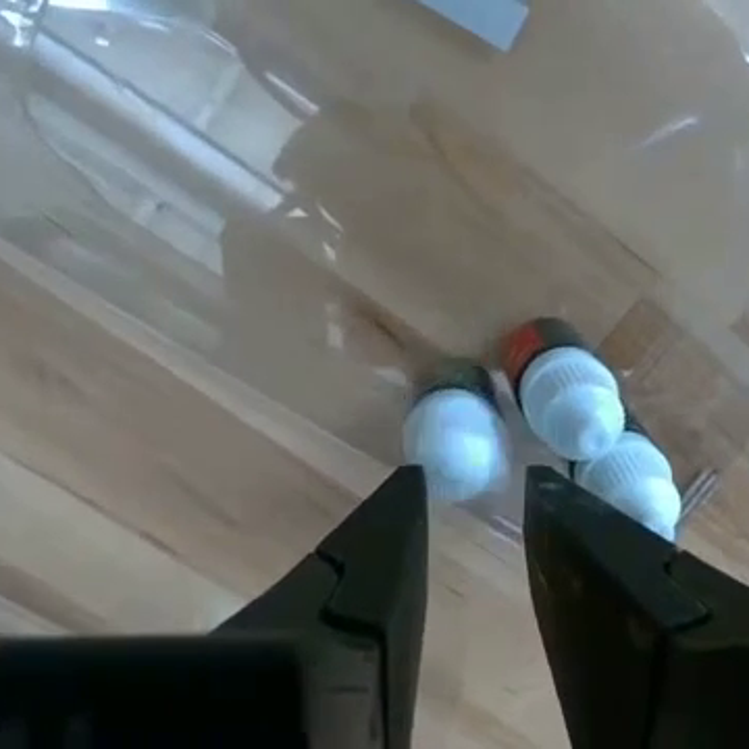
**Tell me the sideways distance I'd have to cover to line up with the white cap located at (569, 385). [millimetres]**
Right by 17 mm.

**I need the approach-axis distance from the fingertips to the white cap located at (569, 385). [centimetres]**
1.7 cm.

